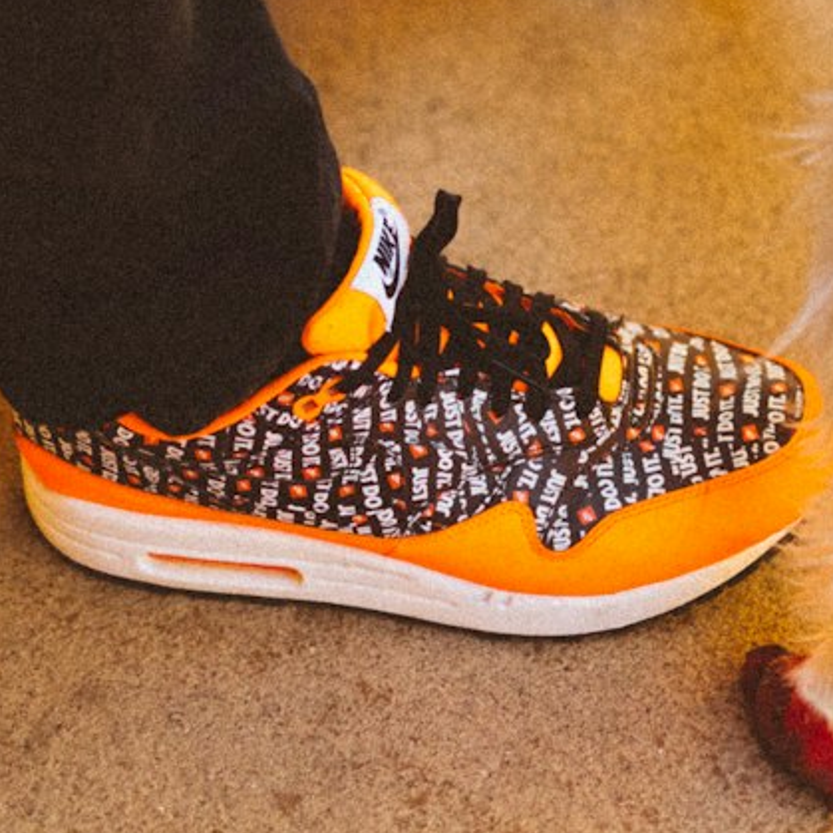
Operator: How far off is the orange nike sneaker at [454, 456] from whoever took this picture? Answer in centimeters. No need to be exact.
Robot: approx. 95 cm
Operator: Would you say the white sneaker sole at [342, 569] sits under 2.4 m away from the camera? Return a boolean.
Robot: true
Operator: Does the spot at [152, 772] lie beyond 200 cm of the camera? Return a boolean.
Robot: false
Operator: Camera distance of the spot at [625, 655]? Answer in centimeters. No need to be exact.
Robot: approx. 95 cm
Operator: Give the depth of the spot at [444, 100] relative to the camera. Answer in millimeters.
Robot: approx. 1096 mm
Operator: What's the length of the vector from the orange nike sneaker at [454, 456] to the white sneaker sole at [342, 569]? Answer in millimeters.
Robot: approx. 58 mm
